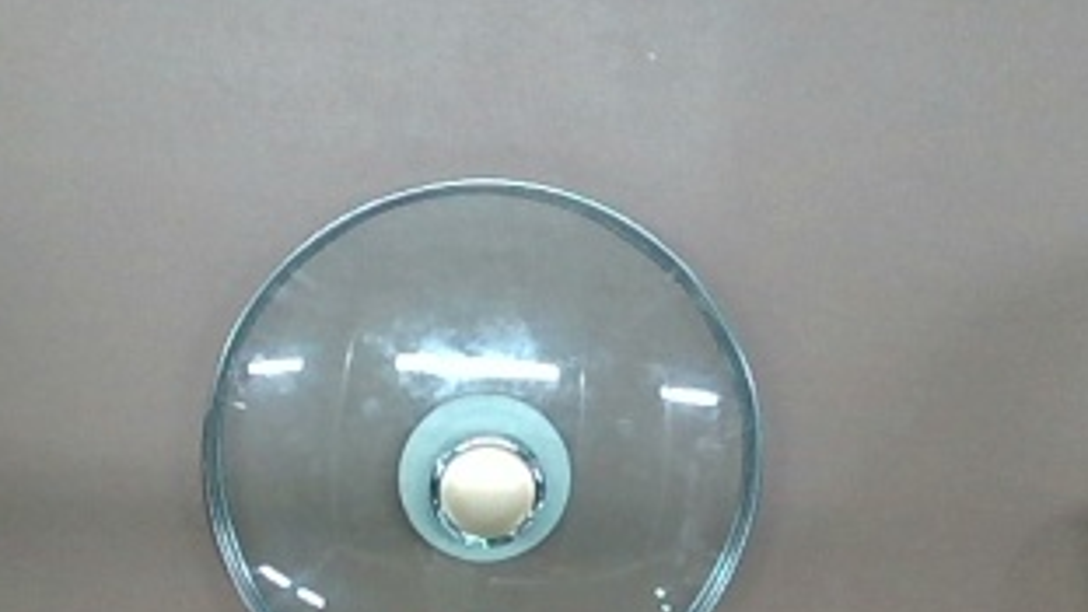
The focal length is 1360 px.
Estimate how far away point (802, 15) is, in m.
0.557
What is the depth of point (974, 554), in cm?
59.5
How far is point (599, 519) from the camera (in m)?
0.590
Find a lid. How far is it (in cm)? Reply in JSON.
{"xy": [481, 428], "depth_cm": 55.5}
